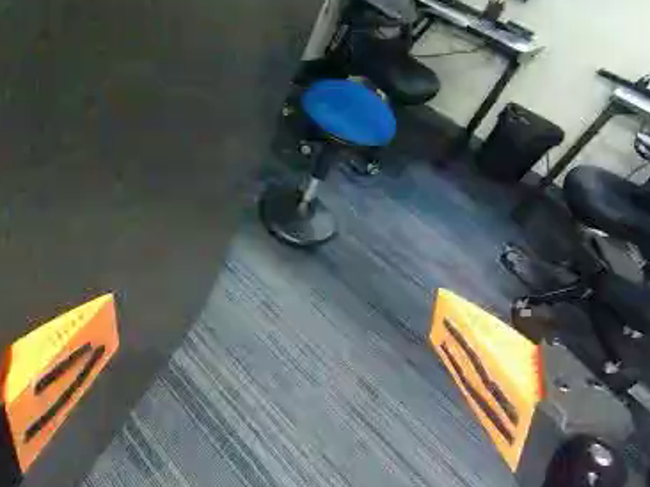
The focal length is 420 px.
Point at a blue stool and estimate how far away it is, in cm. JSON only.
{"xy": [350, 116], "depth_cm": 133.2}
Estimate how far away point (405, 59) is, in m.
2.142
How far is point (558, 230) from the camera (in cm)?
236.0
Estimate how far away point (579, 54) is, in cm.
239.6
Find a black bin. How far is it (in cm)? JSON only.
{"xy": [524, 135], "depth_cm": 249.3}
